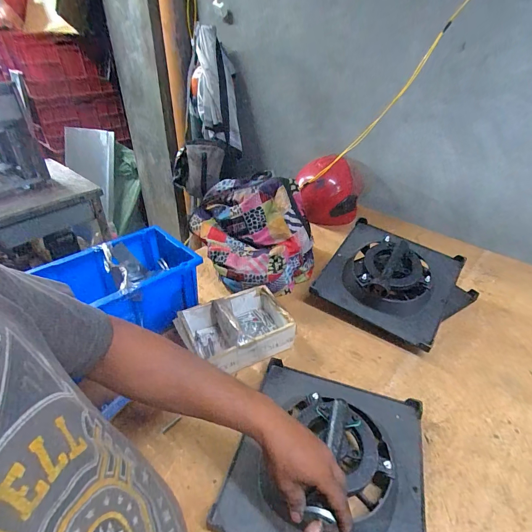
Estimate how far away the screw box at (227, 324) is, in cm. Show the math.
Endpoints: (189, 350), (283, 308)
Actual size ≈ 22.9 cm
Apparent size = √((283 − 189)² + (350 − 308)²) = 103 px
Focal length ≈ 320 px
Distance from the camera = focal length × actual size / apparent size = 320 × 22.9 / 103 = 71.1 cm
